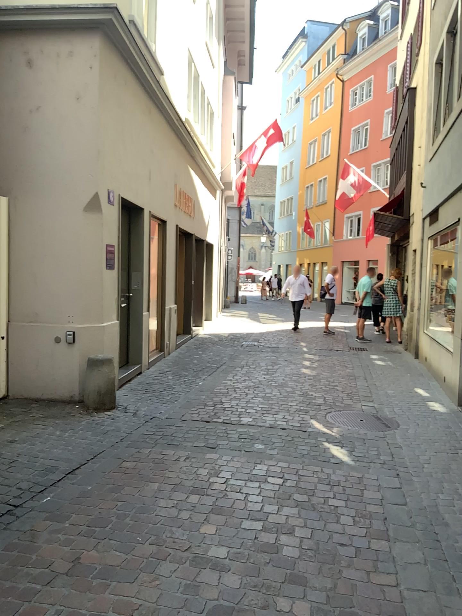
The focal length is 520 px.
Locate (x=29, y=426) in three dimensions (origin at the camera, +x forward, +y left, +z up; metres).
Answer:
(4.65, 1.83, -1.08)

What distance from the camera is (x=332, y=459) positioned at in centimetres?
407

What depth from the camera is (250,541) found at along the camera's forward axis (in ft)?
9.01

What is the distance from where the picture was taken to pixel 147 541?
2.69m

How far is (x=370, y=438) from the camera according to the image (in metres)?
4.65

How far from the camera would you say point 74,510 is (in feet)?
9.97

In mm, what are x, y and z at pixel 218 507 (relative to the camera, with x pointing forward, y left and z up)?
(3127, 79, -1223)

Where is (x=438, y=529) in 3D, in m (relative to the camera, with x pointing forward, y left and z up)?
(3.00, -1.20, -1.30)

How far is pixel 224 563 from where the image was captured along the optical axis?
2527mm

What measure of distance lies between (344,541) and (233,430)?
2004mm

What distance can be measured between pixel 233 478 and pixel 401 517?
1.12 metres

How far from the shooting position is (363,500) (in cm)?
334

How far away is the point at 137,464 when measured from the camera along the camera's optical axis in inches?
149

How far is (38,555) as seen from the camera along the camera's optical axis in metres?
2.54
